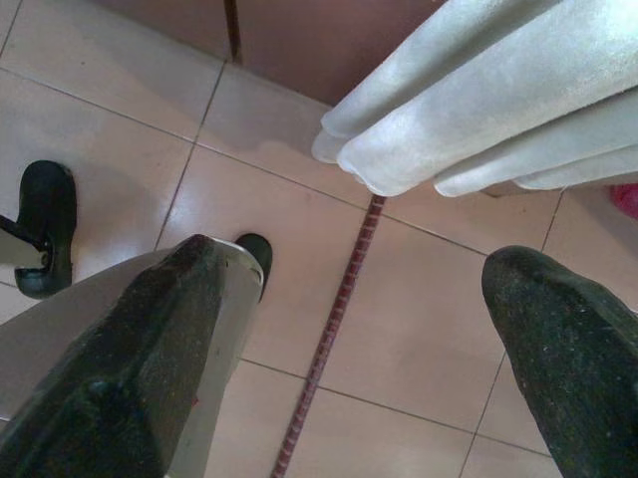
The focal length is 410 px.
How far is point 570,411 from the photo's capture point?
68 millimetres

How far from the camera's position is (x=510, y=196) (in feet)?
2.25

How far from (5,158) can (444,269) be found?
2.300ft

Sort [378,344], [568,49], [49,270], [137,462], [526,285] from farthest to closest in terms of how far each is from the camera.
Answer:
1. [378,344]
2. [49,270]
3. [568,49]
4. [526,285]
5. [137,462]

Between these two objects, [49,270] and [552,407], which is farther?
[49,270]

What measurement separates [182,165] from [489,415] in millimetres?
685

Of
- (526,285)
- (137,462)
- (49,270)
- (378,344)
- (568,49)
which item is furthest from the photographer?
(378,344)

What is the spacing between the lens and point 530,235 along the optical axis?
0.70 m

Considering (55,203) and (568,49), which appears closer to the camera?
(568,49)

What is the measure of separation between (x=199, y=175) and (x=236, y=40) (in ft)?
0.69

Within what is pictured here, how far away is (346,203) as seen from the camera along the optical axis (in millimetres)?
660

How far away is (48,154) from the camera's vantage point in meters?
0.60

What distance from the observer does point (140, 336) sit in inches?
2.42

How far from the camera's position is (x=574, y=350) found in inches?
2.63

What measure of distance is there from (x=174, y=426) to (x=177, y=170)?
60.0 cm

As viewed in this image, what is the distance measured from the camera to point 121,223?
619mm

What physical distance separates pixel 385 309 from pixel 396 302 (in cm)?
2.2

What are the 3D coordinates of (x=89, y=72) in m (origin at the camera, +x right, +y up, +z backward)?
(-0.345, 0.240, -0.599)

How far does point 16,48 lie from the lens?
1.912ft

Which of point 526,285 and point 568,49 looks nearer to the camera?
point 526,285

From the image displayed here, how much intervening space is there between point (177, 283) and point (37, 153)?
2.180 feet

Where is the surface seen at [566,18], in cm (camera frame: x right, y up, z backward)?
(8.4, 7.3, -13.7)

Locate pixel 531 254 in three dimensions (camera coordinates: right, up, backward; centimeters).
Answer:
(4.7, -0.5, -8.9)
